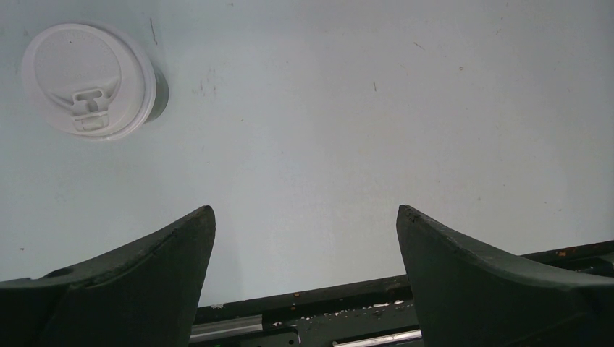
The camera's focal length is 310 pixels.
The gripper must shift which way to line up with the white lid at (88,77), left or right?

left

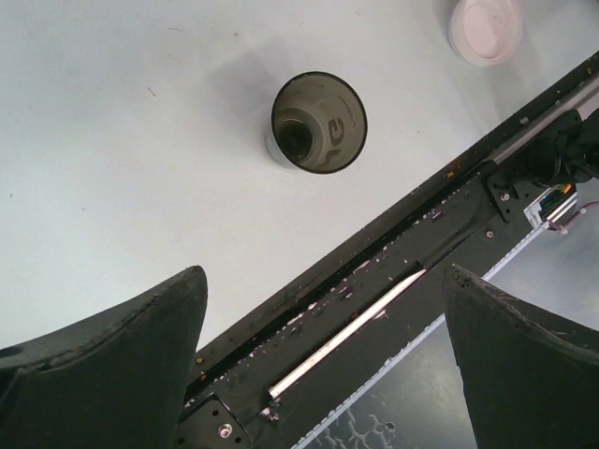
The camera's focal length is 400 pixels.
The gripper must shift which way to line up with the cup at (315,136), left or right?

left

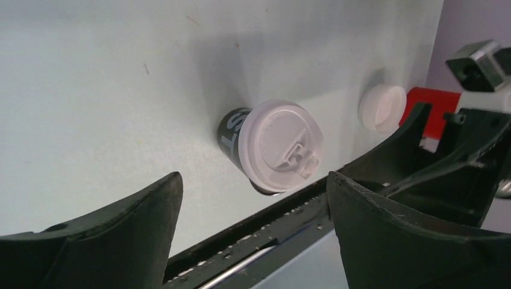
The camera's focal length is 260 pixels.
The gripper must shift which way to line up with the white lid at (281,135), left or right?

right

